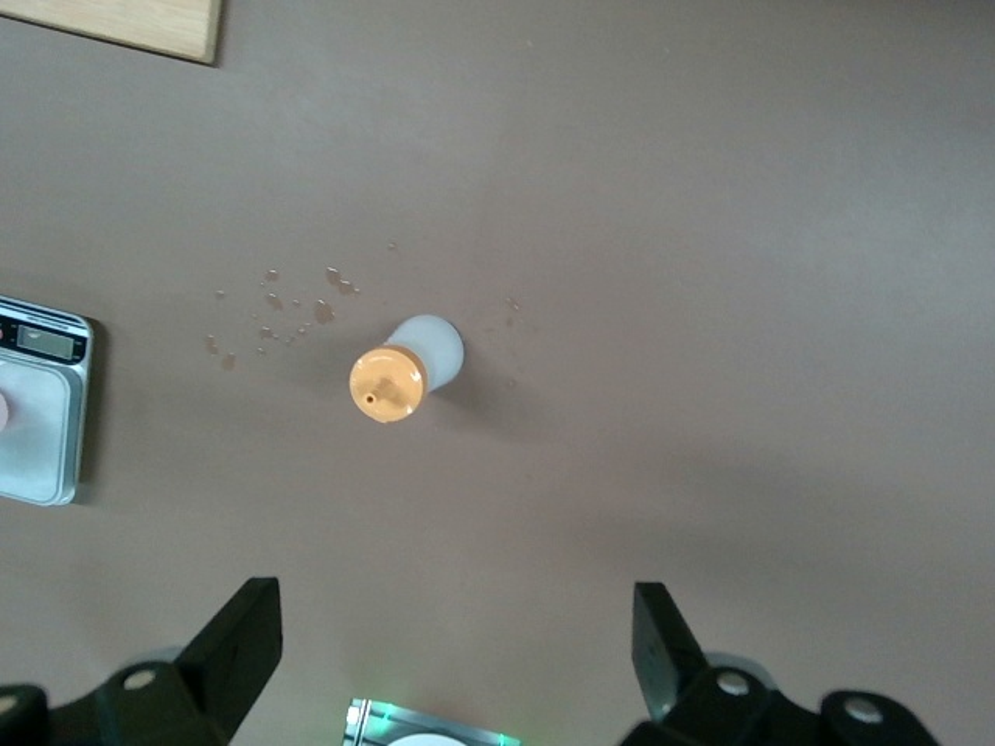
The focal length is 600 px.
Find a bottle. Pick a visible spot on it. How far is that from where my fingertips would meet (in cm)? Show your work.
Where the fingertips would meet: pixel (461, 594), depth: about 16.4 cm
Bottle: pixel (420, 358), depth: about 45.3 cm
Ahead = object depth - fingertip depth = 45.3 - 16.4 = 28.9 cm
Right of the fingertips: about -5.0 cm
Down from the fingertips: about -7.3 cm
Straight-line distance = sqrt(ahead^2 + right^2 + down^2) = sqrt(28.9^2 + (-5.0)^2 + (-7.3)^2) = 30.2 cm
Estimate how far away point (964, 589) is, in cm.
59.5
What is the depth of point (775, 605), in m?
0.612
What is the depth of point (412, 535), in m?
0.623
